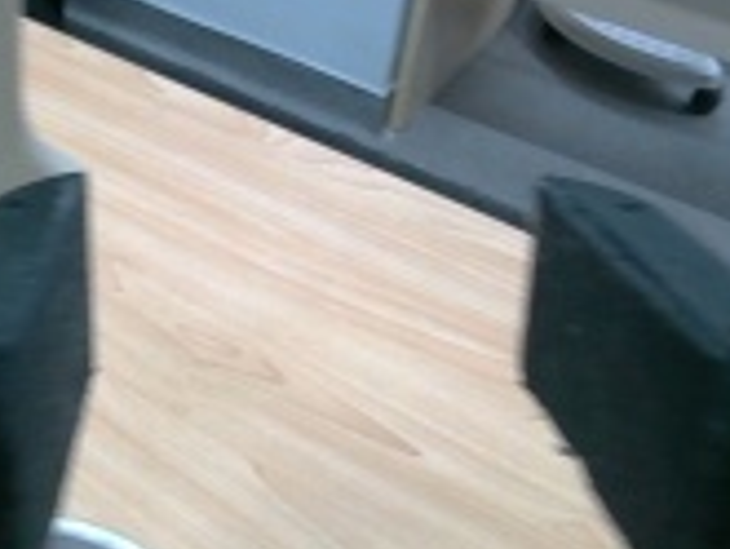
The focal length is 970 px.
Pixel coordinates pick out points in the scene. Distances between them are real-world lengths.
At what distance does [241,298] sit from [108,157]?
0.144 meters

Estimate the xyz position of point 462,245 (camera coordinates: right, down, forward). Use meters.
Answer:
(0.054, -0.017, 0.569)

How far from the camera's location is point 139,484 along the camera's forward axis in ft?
1.340

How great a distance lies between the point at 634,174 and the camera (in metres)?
1.744

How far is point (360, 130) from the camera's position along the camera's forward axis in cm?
172.3

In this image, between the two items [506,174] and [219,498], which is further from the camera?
[506,174]

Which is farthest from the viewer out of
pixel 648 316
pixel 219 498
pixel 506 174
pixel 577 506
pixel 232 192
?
pixel 506 174

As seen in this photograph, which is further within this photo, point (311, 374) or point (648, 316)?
point (311, 374)

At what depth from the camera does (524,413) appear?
0.480 m

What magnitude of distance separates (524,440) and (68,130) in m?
0.332

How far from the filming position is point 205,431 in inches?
17.17

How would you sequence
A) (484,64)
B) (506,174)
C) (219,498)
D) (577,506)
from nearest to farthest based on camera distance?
(219,498), (577,506), (506,174), (484,64)

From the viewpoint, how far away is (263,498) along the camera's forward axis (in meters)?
0.416

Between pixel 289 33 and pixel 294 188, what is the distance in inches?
47.36

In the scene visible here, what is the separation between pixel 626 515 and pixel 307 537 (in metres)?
0.332

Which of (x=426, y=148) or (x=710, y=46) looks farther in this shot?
(x=426, y=148)

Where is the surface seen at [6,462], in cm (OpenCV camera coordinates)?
(-2.7, 1.4, 7.0)

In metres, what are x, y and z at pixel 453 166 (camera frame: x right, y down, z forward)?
(0.147, -0.188, 1.678)

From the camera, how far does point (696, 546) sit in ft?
0.262

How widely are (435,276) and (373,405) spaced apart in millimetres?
104

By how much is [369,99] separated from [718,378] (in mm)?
1680

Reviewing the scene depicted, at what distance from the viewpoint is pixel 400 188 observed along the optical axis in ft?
1.981

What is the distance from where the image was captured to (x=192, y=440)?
1.417ft
